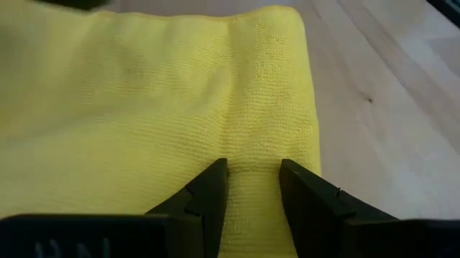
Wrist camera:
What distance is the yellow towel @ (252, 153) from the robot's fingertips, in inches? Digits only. 0.3
